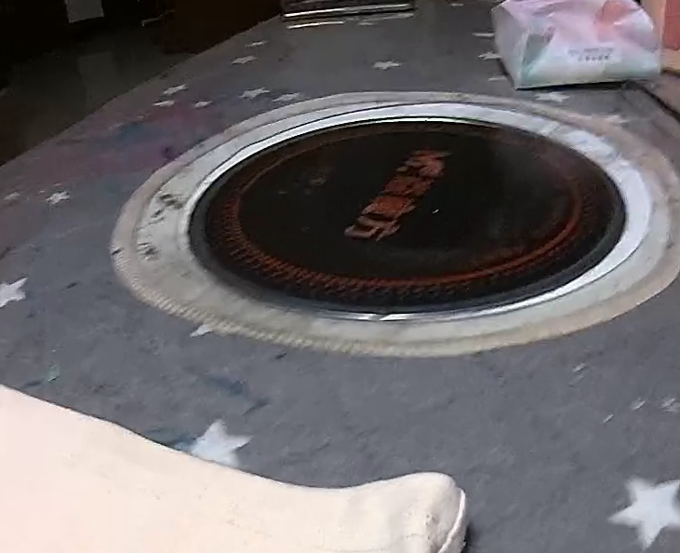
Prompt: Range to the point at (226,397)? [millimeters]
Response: About 245 millimeters.

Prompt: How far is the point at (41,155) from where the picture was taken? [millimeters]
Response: 514 millimeters, roughly.

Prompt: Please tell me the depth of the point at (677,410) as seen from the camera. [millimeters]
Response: Somewhere near 213 millimeters.

